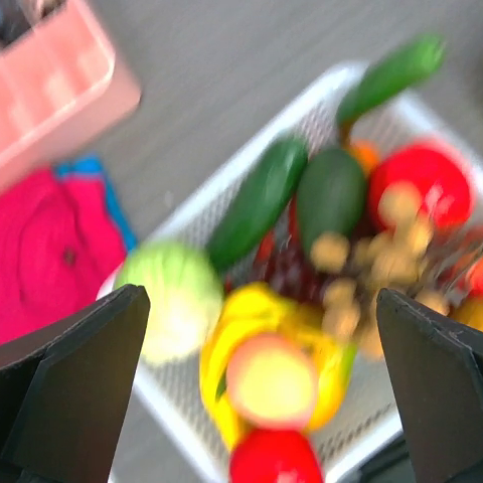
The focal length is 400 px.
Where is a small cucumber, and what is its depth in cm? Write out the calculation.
Location: (389, 73)
Edge pixels: (373, 67), (395, 96)
Size in the image = sqrt((395 - 373)^2 + (96 - 67)^2) = 36 px
Actual size ≈ 2.8 cm
Depth = focal length * actual size / size in the image = 400 * 2.8 / 36 = 31.1 cm
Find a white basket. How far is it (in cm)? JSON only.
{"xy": [344, 70], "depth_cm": 33.9}
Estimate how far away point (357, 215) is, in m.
0.31
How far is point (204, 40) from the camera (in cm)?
47.8
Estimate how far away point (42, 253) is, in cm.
46.1
